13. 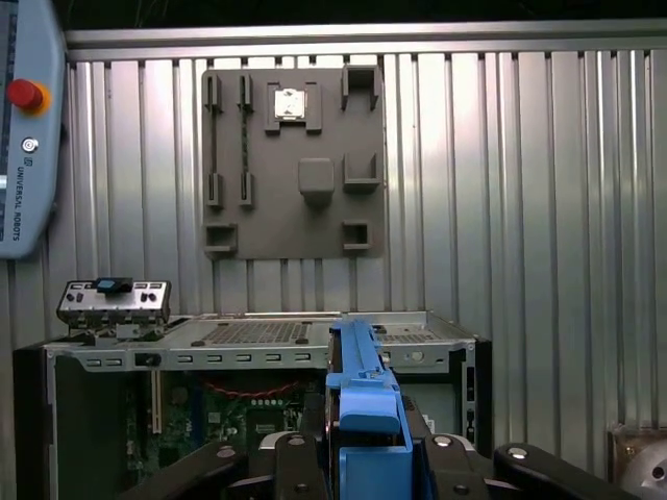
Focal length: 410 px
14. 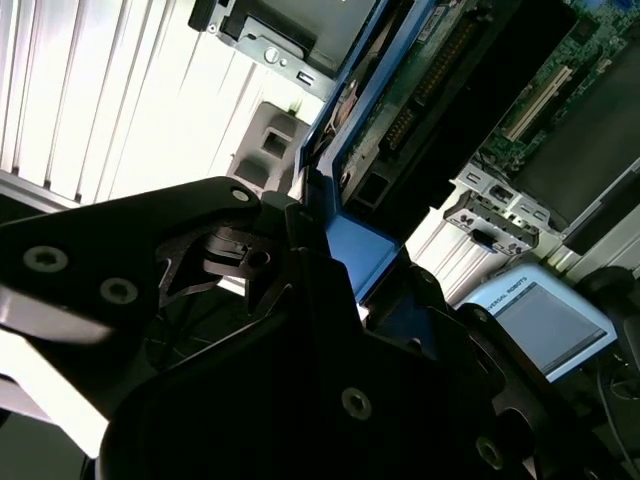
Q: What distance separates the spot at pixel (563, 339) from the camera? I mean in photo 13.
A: The photo places the spot at pixel (563, 339) at a depth of 0.482 meters.
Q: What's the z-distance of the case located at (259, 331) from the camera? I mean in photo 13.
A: Seen from the camera, the case located at (259, 331) lies at a depth of 0.363 meters.
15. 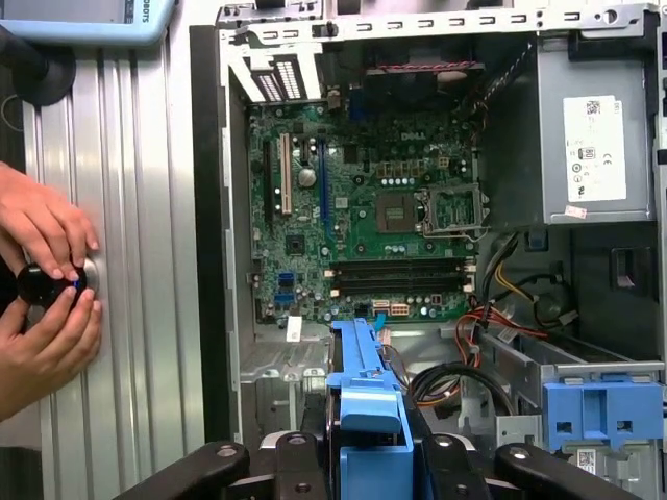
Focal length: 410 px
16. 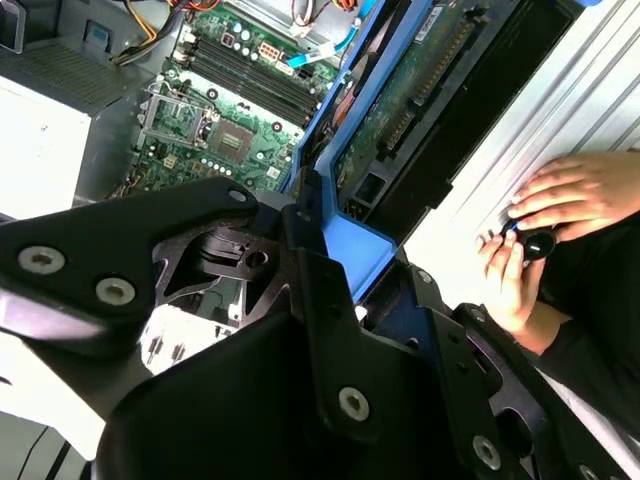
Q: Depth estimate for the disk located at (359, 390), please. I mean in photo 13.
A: From the lens, the disk located at (359, 390) is about 0.134 meters away.
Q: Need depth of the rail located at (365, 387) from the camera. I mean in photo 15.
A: Seen from the camera, the rail located at (365, 387) lies at a depth of 0.131 meters.
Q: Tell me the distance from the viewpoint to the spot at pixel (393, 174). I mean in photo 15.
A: Measured from the camera, the spot at pixel (393, 174) is 0.444 meters away.
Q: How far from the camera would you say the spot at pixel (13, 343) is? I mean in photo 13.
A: Relative to the camera, the spot at pixel (13, 343) sits at a depth of 0.472 meters.
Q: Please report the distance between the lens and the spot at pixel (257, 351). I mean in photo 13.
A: Seen from the camera, the spot at pixel (257, 351) lies at a depth of 0.306 meters.
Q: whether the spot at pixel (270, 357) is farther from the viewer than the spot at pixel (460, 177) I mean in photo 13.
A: No.
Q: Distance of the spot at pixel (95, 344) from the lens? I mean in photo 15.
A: Seen from the camera, the spot at pixel (95, 344) lies at a depth of 0.472 meters.
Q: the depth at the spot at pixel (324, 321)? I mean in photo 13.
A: Along the camera's viewing axis, the spot at pixel (324, 321) is 0.418 meters out.
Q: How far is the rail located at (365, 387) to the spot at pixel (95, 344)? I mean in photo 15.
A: Taking depth into account, the rail located at (365, 387) and the spot at pixel (95, 344) are 0.449 meters apart.
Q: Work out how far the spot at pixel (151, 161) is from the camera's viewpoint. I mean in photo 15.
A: The estimated depth of the spot at pixel (151, 161) from the camera is 0.476 meters.
